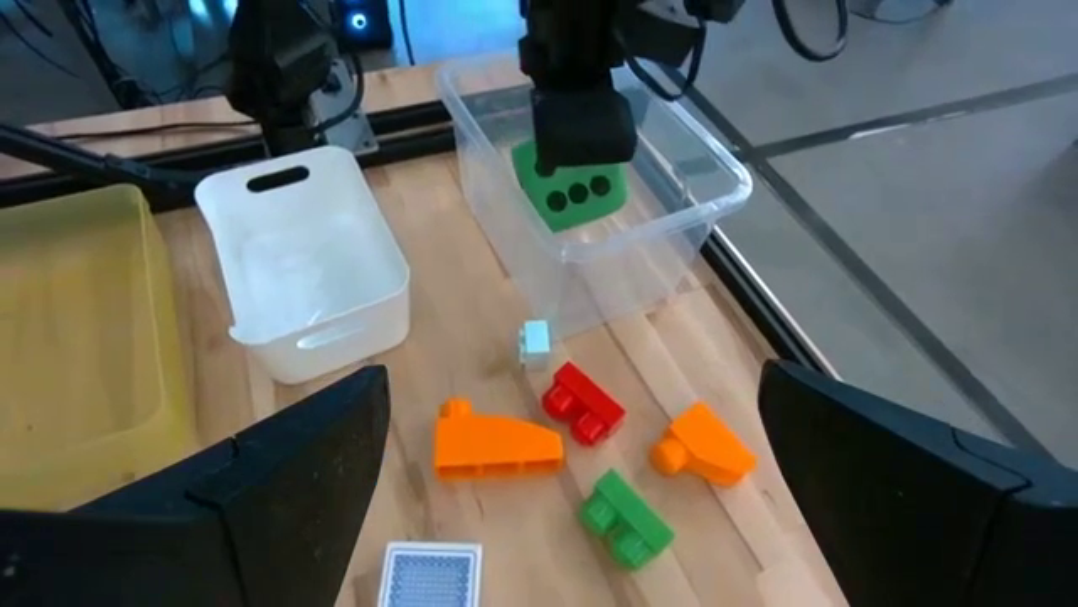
1. Is the red block @ 578,403 less wide than 0.017 m? Return JSON.
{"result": false}
2. Would the green block @ 619,516 turn out too wide for fingers spreading to 0.02 m? Return JSON.
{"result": true}
3. Should the orange block @ 701,447 be moved right or left so that it lands in the horizontal middle of the photo? Return JSON.
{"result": "left"}
4. On the screen, which way vertically is the green block @ 619,516 from the red block @ 578,403? Up or down? Return JSON.
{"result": "down"}
